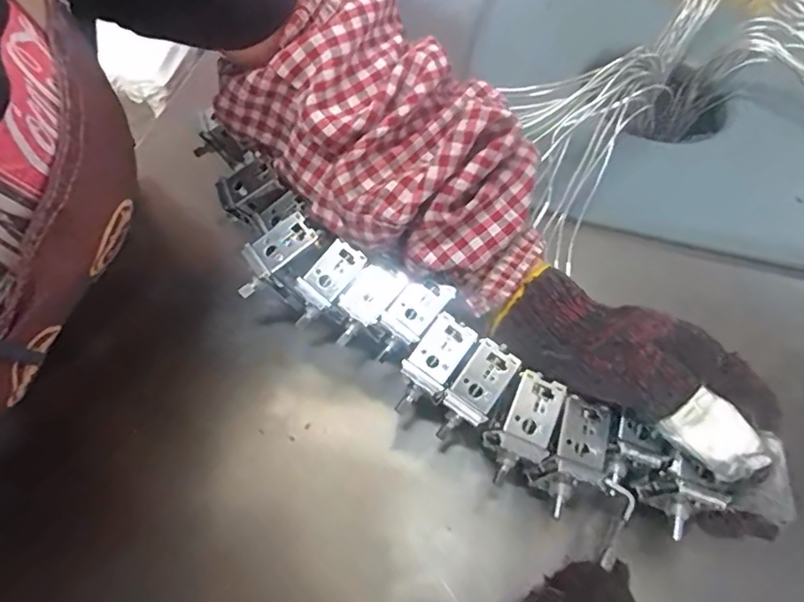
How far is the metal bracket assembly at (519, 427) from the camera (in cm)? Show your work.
Endpoints: (557, 382), (494, 483)
True size ≈ 5.6 cm
Size in pixels = √((557 − 494)² + (483 − 382)²) = 119 px
Focal length ≈ 560 px
Distance from the camera = focal length × true size / size in pixels = 560 × 5.6 / 119 = 26.4 cm
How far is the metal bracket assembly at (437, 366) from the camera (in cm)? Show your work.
Endpoints: (455, 319), (397, 409)
True size ≈ 5.6 cm
Size in pixels = √((455 − 397)² + (409 − 319)²) = 107 px
Distance from the camera = focal length × true size / size in pixels = 560 × 5.6 / 107 = 29.3 cm
